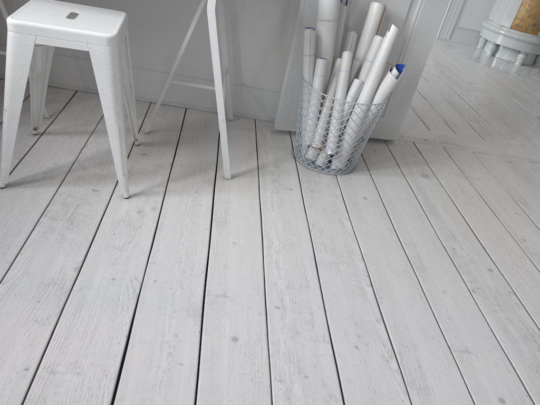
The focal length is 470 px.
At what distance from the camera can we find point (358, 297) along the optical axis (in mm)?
1415

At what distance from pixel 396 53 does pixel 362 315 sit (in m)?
1.35

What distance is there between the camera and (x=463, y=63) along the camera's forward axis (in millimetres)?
4420

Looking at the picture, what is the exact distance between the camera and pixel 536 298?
5.21ft

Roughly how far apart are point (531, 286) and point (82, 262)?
1.49 metres

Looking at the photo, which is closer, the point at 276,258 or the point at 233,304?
the point at 233,304

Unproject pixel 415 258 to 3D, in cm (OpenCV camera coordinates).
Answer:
(51, 20, 164)

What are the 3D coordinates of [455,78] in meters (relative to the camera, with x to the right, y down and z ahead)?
(1.55, -1.02, 3.89)

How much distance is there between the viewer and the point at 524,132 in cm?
304

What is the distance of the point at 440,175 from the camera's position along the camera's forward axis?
7.38 ft

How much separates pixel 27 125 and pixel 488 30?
15.3ft

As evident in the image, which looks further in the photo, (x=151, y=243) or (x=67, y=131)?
(x=67, y=131)

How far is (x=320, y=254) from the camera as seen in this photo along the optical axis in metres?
1.56

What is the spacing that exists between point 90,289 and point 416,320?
3.04 ft

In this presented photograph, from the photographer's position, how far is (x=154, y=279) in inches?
51.8

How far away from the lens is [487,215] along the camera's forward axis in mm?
2009

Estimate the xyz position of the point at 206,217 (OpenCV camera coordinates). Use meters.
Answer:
(-0.22, 0.06, 1.60)

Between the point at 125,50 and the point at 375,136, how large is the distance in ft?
4.27

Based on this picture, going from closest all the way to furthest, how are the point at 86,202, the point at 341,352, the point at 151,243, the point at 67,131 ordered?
the point at 341,352, the point at 151,243, the point at 86,202, the point at 67,131

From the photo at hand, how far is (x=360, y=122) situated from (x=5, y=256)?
1.33 metres

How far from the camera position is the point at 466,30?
520 centimetres

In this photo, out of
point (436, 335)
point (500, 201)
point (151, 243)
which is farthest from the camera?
point (500, 201)

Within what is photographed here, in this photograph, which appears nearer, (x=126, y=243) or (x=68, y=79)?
(x=126, y=243)
